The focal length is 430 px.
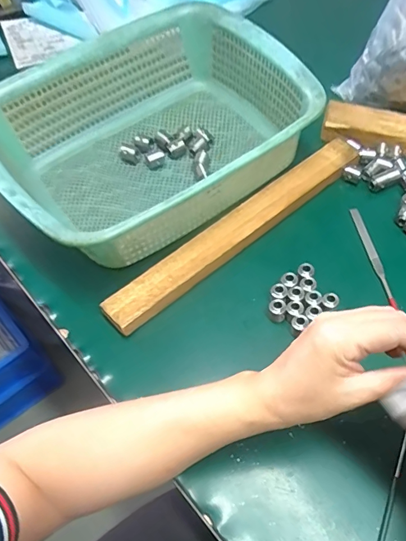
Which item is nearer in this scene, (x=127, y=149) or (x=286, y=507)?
(x=286, y=507)

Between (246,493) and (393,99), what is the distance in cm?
44.1

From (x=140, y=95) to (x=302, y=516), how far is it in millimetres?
470

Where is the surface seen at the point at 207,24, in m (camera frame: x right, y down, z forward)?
(0.015, -0.240, 0.535)

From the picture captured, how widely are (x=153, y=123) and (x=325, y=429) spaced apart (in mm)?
400

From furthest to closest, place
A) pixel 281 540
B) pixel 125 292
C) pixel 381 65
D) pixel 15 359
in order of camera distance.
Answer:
pixel 15 359 > pixel 381 65 > pixel 125 292 > pixel 281 540

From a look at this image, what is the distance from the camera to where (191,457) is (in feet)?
0.976

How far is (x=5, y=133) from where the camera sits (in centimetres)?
49.9

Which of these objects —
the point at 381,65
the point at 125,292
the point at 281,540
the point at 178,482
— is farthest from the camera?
the point at 381,65

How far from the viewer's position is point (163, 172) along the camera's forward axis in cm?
51.8

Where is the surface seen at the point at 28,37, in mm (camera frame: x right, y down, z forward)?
(-195, -260, 661)

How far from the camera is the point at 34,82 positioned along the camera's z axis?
0.496 metres

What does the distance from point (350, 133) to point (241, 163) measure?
168 millimetres

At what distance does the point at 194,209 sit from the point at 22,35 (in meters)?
0.368

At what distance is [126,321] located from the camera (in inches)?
15.48

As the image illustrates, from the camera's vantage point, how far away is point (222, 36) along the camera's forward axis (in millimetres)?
529

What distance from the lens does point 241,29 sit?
50.6cm

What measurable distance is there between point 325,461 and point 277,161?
0.292 meters

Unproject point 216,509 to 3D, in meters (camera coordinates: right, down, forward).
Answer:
(0.009, 0.180, 0.298)

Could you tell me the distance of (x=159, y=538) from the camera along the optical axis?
353 mm

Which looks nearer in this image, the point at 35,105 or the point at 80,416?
the point at 80,416

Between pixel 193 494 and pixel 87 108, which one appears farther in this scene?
pixel 87 108

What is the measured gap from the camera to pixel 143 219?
382 mm
